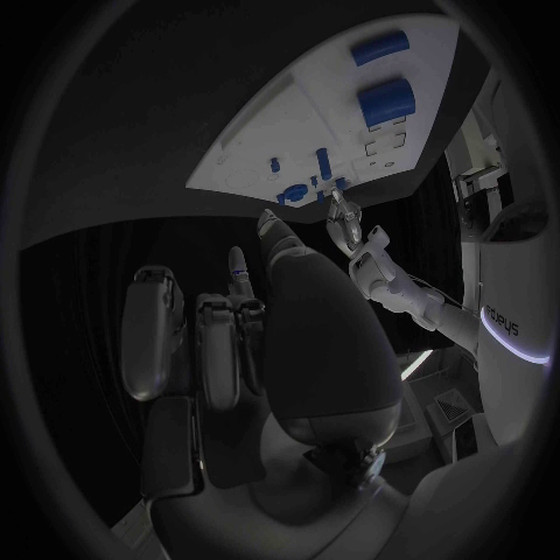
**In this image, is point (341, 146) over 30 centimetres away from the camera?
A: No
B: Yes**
A

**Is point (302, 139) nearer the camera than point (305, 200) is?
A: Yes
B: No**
A

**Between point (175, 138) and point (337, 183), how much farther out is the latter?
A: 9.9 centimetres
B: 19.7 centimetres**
B

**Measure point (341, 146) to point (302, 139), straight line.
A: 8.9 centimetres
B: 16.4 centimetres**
A

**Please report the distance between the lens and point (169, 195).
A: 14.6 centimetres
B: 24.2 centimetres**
B

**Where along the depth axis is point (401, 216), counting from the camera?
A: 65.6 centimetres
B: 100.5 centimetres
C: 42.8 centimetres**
B

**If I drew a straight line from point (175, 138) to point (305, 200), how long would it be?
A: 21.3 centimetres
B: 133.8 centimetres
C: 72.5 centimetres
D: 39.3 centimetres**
D

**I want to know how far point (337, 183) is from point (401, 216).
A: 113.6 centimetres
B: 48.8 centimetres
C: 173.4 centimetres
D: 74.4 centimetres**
A

